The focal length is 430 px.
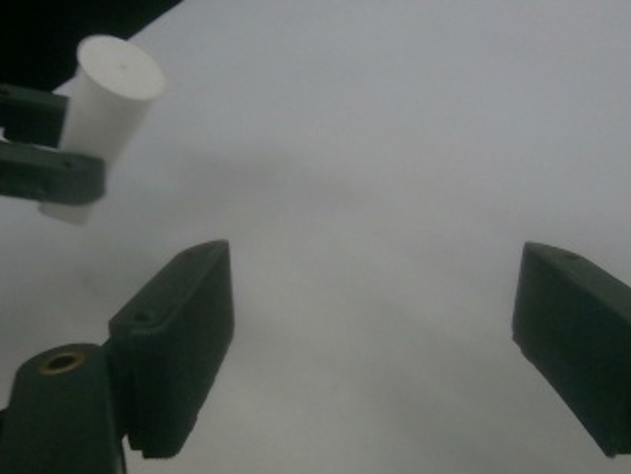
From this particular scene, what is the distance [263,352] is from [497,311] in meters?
0.101

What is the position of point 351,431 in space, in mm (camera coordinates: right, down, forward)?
(14, 72, 159)

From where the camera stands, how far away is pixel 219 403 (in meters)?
0.180

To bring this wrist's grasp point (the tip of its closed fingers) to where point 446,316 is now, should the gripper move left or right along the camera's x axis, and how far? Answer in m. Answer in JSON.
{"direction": "right", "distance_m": 0.040}

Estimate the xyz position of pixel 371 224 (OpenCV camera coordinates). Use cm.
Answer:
(2.9, -0.6, 21.7)

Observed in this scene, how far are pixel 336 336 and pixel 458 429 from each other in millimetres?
60

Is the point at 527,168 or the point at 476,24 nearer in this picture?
the point at 527,168

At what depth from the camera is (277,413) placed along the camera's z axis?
0.171 metres

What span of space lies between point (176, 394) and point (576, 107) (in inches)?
9.74

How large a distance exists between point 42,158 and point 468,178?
0.613 feet

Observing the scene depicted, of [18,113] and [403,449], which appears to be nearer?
[403,449]

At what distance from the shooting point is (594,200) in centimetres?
18.9

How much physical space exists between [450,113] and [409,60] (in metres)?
0.070

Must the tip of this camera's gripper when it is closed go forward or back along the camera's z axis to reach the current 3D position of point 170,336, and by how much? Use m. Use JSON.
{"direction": "back", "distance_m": 0.045}

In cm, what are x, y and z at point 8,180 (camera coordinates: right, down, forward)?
(-11.2, -2.1, 16.1)

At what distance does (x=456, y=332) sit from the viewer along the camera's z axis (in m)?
0.170

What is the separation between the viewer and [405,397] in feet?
0.526

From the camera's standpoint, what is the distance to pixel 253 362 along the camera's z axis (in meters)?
0.188

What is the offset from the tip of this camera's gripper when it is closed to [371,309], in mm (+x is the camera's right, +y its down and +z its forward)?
(11, 25, 76)

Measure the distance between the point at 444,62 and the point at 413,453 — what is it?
0.799 ft

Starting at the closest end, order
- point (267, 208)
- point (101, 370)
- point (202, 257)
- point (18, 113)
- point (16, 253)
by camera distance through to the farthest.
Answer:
point (101, 370) < point (202, 257) < point (18, 113) < point (267, 208) < point (16, 253)

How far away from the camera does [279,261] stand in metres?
0.219

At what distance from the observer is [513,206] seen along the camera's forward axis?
19.9 centimetres

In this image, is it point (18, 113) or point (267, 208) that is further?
point (267, 208)

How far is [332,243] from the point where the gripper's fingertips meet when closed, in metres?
0.105

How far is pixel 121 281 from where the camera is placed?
9.53 inches

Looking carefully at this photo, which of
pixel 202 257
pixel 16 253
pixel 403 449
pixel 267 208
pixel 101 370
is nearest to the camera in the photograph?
pixel 101 370
